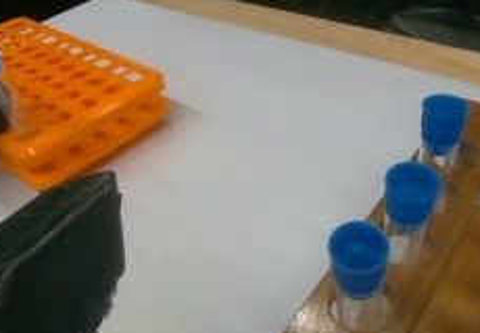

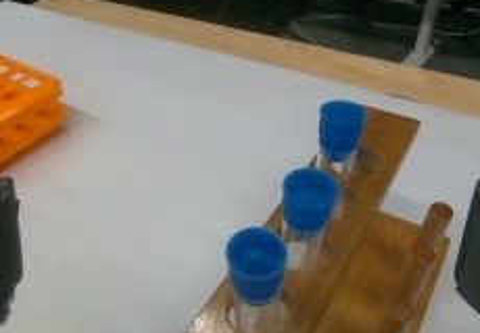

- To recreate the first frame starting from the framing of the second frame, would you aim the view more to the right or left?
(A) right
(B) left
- B
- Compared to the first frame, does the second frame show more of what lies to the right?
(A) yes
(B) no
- A
